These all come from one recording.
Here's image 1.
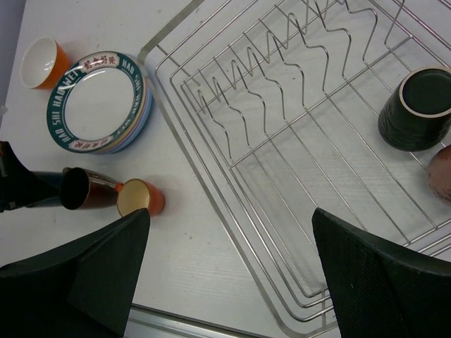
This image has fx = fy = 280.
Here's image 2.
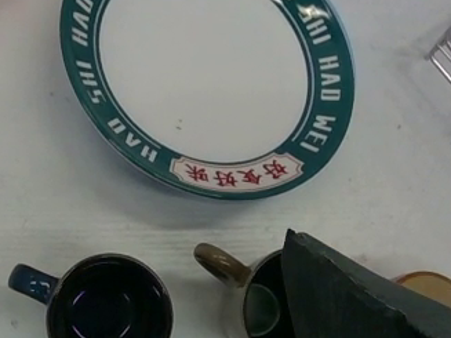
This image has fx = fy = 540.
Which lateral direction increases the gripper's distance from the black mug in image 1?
left
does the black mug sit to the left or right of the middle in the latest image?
left
